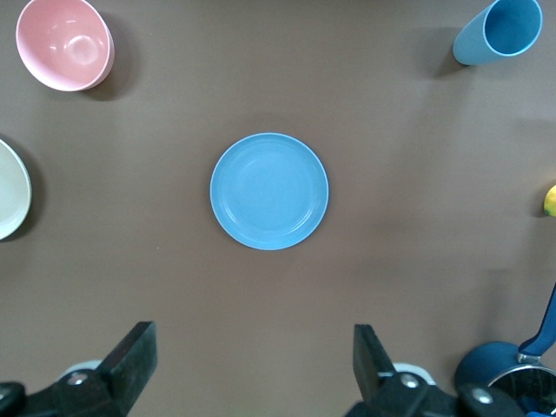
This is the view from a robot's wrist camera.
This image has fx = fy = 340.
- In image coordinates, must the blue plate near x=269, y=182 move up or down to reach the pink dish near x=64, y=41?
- Up
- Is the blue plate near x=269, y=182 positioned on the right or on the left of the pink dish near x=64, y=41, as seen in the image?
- Right
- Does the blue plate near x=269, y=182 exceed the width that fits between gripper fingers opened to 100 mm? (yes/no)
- Yes
